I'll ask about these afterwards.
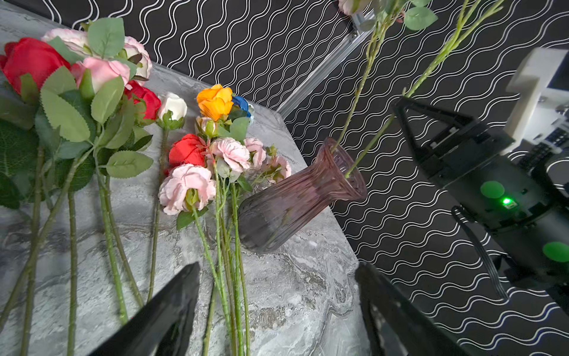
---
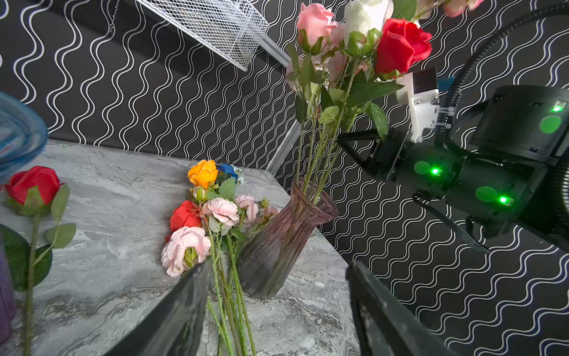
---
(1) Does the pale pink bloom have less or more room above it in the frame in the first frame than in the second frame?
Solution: Less.
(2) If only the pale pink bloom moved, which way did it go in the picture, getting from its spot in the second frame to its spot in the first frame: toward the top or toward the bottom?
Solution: Toward the top.
